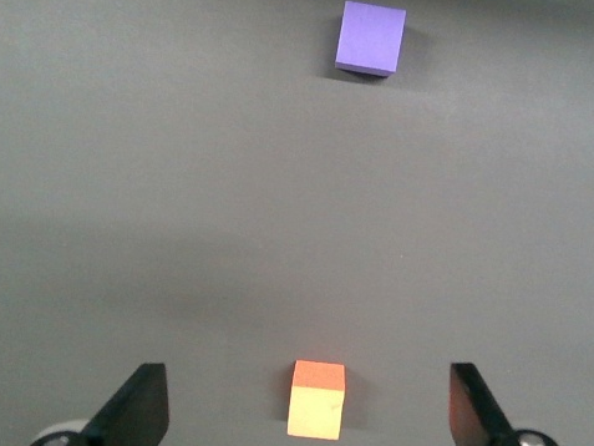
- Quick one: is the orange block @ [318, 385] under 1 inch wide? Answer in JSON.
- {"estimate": false}
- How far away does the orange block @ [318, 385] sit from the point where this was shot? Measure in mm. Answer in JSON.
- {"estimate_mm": 551}
